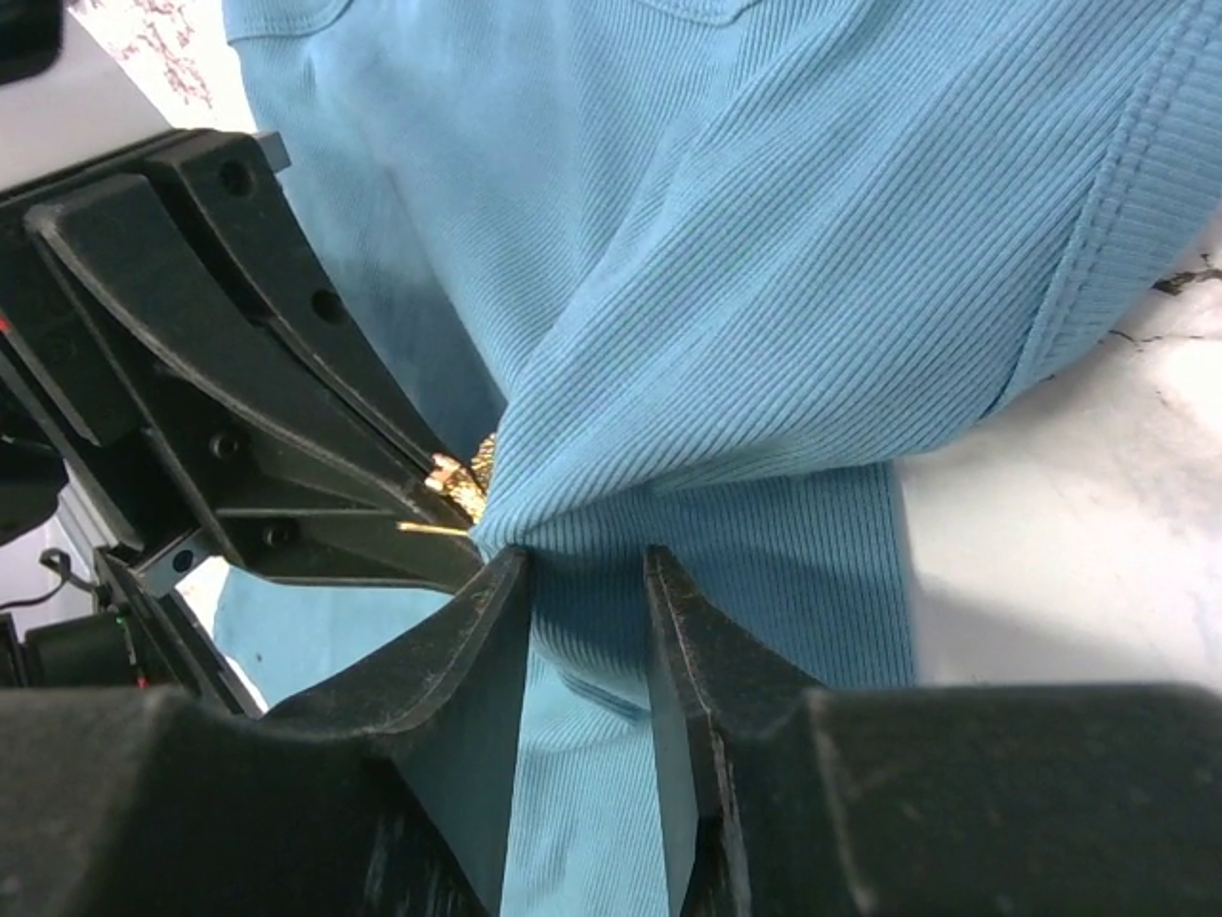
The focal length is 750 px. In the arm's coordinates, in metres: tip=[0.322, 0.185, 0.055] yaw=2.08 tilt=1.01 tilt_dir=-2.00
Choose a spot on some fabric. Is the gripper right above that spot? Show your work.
Fabric: at (728, 253)
Going straight down, the gripper lands at: (585, 561)
Offset right in the image ≈ 0.031 m
Offset up in the image ≈ 0.057 m
Image right, in the arm's axes = (cos(yaw), sin(yaw)) = (cos(2.08), sin(2.08)) = (-0.487, 0.873)
Image up, in the arm's axes = (-sin(yaw), cos(yaw)) = (-0.873, -0.487)
Move = offset right × image right + offset up × image up = 0.031 × (-0.487, 0.873) + 0.057 × (-0.873, -0.487) = (-0.065, -0.001) m
New position = tip + move = (0.322, 0.185) + (-0.065, -0.001) = (0.257, 0.184) m
Distance to move = √((-0.065)² + (-0.001)²) = 0.065 m
Lined up (within 0.02 m)? 0.065 ≥ 0.02, so no
